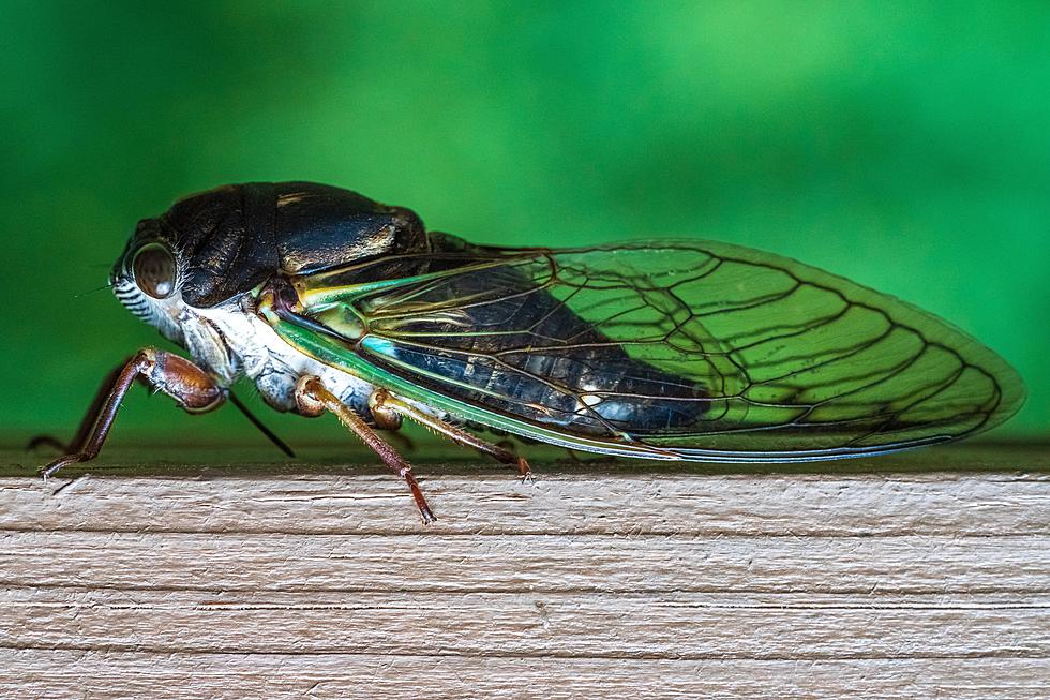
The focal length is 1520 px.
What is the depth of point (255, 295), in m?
0.085
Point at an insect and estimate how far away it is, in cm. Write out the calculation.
Location: (537, 340)
Opposite edges: (117, 295), (1017, 392)
Span in pixels = √((1017 - 117)² + (392 - 295)²) = 905 px
Actual span ≈ 4.9 cm
Depth = focal length × actual span / span in pixels = 1520 × 4.9 / 905 = 8.2 cm
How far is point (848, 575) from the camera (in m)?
0.064
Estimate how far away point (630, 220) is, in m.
0.107
